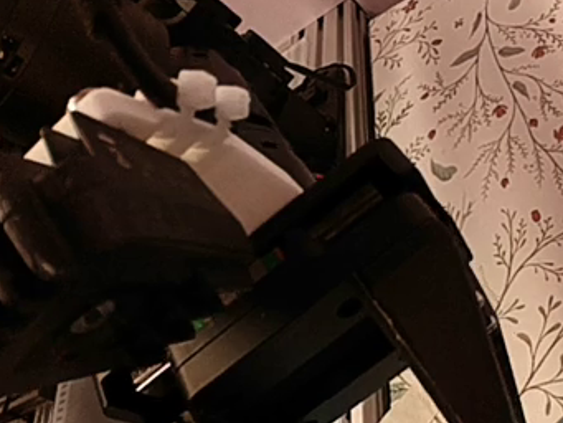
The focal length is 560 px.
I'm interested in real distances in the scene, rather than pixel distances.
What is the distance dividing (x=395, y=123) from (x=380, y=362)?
32.5 cm

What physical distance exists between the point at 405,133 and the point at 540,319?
200mm

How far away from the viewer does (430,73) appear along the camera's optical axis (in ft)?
1.454

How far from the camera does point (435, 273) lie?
0.368 ft

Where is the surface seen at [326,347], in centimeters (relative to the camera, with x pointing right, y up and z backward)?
(1.1, -3.4, -13.7)

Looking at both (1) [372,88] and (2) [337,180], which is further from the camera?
(1) [372,88]

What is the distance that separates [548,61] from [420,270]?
31.3 cm

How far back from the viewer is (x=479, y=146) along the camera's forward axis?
0.366 m

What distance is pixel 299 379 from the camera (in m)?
0.139

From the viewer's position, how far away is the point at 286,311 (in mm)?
121

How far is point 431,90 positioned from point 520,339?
22.6 centimetres

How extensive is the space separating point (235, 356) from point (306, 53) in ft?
1.738

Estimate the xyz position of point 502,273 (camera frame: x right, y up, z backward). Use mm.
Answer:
(128, -36, -307)

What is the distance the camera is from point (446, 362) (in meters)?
0.106

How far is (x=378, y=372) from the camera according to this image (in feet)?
0.491

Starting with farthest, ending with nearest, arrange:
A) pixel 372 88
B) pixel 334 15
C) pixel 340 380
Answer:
pixel 334 15, pixel 372 88, pixel 340 380

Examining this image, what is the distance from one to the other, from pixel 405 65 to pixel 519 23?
0.111m

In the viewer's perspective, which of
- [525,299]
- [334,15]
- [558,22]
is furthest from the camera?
[334,15]

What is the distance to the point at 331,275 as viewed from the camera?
11.9cm

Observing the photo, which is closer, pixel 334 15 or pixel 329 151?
pixel 329 151

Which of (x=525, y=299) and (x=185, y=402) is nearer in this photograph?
(x=185, y=402)

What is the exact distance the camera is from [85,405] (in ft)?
1.998

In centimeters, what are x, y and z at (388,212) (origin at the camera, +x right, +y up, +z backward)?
(2.3, 0.0, -12.1)
